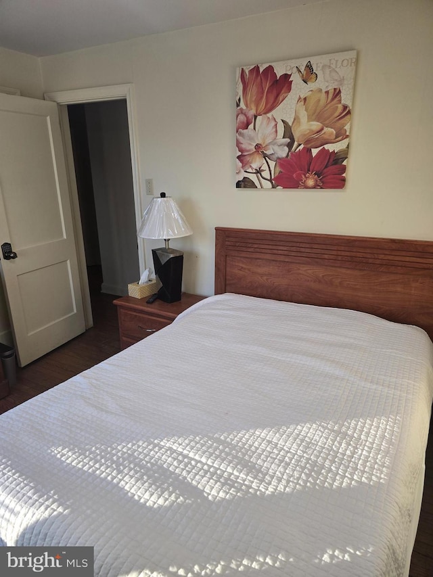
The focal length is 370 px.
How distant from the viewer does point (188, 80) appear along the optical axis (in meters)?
2.37

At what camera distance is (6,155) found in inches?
99.9

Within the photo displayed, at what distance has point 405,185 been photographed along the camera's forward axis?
76.2 inches

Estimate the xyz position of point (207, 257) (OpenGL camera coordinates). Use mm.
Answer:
(-65, 222, -2639)

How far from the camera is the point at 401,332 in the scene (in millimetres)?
1806

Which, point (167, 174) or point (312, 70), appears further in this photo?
point (167, 174)

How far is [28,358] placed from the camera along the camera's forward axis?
2.85 meters

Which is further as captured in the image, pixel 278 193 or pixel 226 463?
pixel 278 193

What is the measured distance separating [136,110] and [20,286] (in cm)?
153

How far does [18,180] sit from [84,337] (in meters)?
1.40

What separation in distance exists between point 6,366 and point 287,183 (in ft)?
7.19

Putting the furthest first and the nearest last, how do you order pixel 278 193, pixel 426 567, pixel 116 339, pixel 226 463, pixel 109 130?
pixel 109 130, pixel 116 339, pixel 278 193, pixel 426 567, pixel 226 463

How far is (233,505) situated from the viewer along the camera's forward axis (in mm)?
896

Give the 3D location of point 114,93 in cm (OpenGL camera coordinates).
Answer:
(-73, 138, -262)

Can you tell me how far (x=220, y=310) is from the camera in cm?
214

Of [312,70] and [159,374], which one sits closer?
[159,374]

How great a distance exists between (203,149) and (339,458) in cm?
202

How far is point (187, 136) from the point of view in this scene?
2.47m

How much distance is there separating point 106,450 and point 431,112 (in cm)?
204

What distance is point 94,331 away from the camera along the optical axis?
3.42 m

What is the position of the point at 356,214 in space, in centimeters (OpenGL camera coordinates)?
(79, 42, -209)

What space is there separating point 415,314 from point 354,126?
1.06 metres

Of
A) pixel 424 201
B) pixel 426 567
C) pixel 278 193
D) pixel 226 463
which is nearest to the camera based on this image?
pixel 226 463
